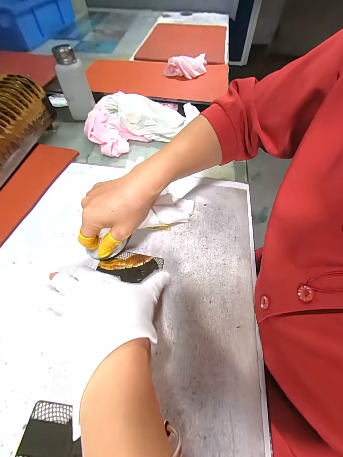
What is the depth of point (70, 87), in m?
0.40
